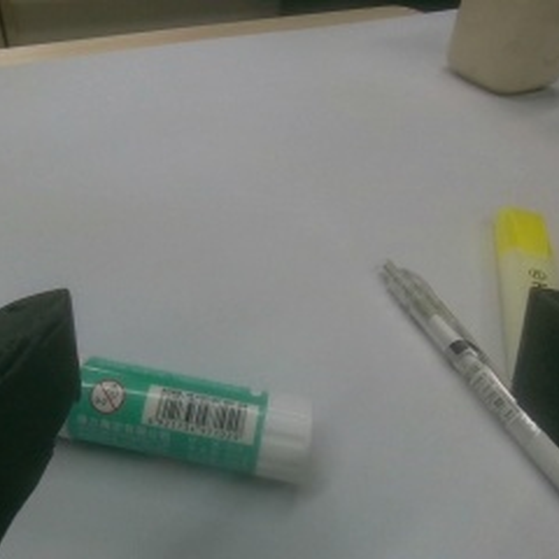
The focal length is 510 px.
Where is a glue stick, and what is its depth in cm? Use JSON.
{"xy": [189, 418], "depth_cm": 14.5}
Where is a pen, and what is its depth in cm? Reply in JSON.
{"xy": [478, 376], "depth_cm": 18.6}
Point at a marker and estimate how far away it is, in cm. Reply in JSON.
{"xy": [525, 262], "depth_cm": 23.1}
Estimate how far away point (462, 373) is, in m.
0.196
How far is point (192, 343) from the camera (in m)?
0.198
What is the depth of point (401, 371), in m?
0.196
